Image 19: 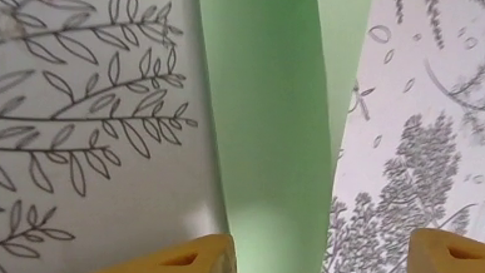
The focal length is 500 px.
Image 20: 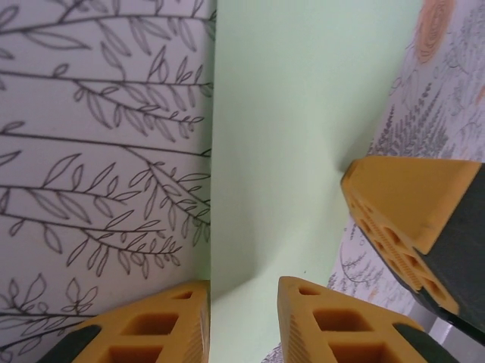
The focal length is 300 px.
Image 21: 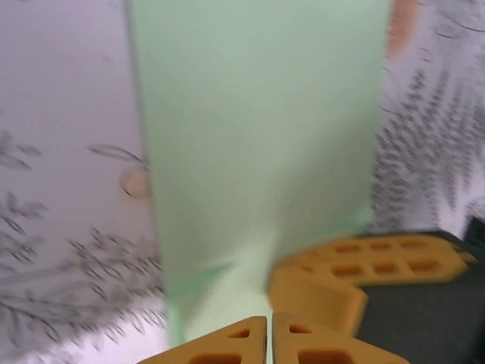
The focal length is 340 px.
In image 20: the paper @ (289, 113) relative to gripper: Right: 0.5 in, up: 2.0 in, forward: 0.9 in.
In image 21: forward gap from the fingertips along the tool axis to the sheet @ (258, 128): 1.5 in.
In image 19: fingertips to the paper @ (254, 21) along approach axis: 0.7 in.
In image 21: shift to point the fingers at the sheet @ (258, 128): Left: 0.1 in, up: 1.9 in.
